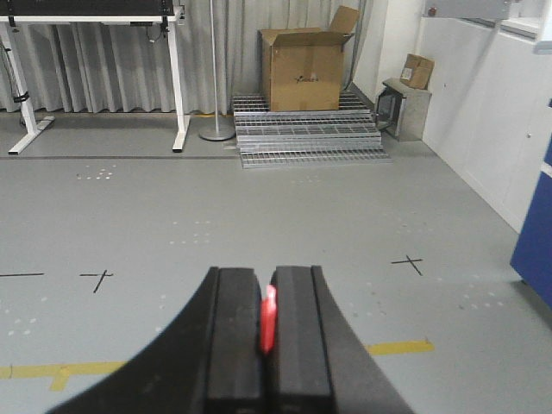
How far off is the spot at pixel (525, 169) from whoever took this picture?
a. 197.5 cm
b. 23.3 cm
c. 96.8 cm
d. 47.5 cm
a.
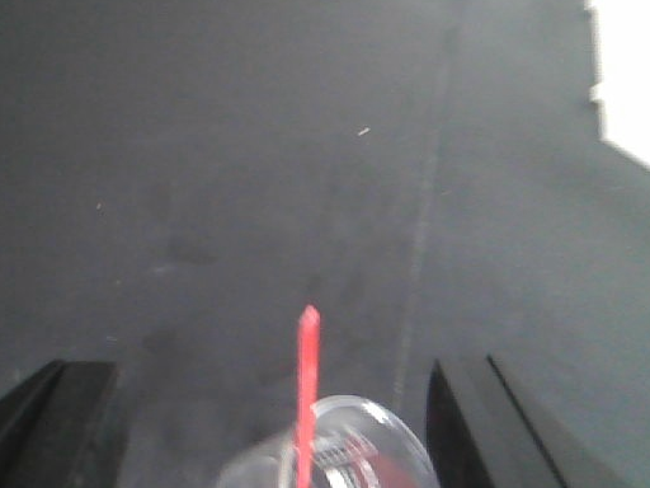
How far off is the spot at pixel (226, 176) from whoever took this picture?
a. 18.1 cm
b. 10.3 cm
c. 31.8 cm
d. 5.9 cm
c.
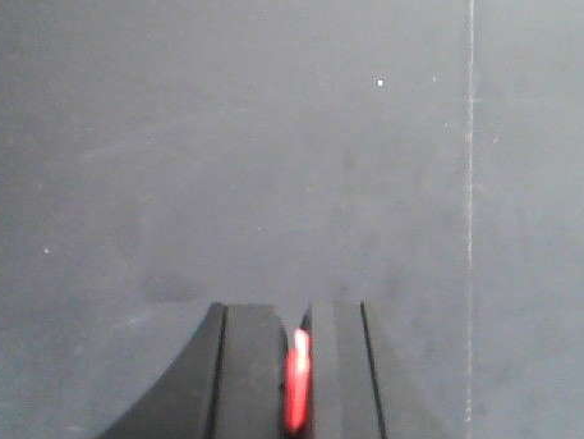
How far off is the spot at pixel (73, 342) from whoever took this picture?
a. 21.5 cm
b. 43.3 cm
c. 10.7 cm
a.
